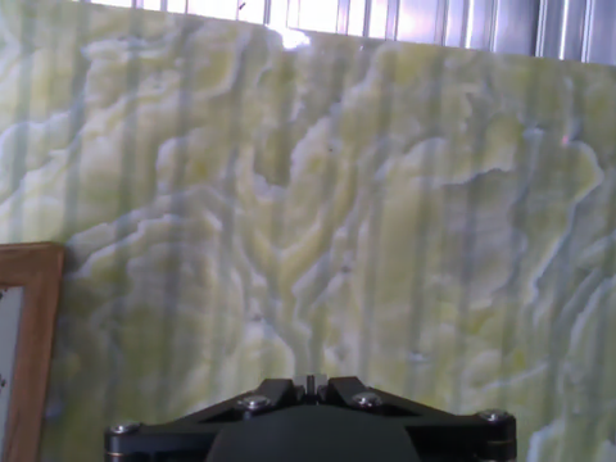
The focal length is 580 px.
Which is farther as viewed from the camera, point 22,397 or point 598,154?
point 598,154

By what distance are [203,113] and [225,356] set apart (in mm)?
194

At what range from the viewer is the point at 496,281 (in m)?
0.478

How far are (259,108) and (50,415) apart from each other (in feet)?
0.954

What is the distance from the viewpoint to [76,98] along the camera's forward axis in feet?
1.476

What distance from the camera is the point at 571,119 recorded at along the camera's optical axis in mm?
474

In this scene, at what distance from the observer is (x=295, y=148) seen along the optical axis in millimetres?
462

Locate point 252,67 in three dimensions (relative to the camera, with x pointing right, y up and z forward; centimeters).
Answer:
(-4.4, 12.9, 45.7)

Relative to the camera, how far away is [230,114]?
1.501 feet

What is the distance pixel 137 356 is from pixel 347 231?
0.193m

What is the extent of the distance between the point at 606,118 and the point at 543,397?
23.8 centimetres

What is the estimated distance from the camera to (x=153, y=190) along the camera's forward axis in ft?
1.500

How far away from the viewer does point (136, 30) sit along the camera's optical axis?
0.450 m

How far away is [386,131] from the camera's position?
1.528 feet

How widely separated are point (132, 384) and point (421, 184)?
0.281m

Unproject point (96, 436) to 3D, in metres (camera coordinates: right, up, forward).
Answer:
(-0.166, -0.162, 0.465)

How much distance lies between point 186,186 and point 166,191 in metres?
0.016

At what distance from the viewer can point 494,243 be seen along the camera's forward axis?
18.75 inches

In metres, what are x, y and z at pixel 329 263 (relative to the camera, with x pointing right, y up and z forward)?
(0.017, -0.027, 0.469)

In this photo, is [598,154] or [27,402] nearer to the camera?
[27,402]
